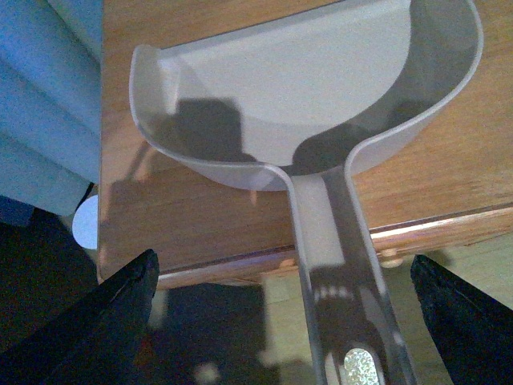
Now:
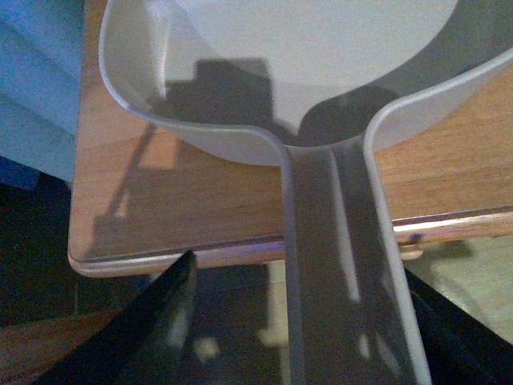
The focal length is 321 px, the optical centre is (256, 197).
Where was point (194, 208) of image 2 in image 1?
[209, 228]
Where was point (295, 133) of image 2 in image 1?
[289, 164]
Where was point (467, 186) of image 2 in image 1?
[426, 199]
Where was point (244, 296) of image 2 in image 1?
[241, 319]
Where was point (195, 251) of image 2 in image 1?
[211, 265]
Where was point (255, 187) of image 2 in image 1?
[259, 208]
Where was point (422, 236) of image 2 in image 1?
[394, 241]
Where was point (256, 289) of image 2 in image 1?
[251, 311]
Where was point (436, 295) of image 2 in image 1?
on the gripper
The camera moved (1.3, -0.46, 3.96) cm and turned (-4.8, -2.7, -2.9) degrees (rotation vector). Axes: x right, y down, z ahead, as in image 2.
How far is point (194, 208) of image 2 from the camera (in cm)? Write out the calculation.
In image 1: (209, 228)
Lens distortion: small
With the camera's turn undone = (209, 228) rotated by (4.8, 2.7, 2.9) degrees = (224, 199)
Disparity in x = 224 - 194 = 30 px
Pixels from centre = 224 - 256 = -32 px
Depth = (focal length × move right - pixels from centre × move ahead) / disparity = (321 × 1.3 - (-32) × 3.96) / 30 = (417.3 - (-126.72)) / 30 = 544.02 / 30 = 18.1 cm
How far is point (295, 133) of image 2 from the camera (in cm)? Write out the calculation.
In image 1: (289, 164)
Lens distortion: small
With the camera's turn undone = (289, 164) rotated by (4.8, 2.7, 2.9) degrees = (307, 138)
Disparity in x = 307 - 295 = 12 px
Pixels from centre = 307 - 256 = 51 px
Depth = (focal length × move right - pixels from centre × move ahead) / disparity = (321 × 1.3 - 51 × 3.96) / 12 = (417.3 - 201.96) / 12 = 215.34 / 12 = 17.9 cm
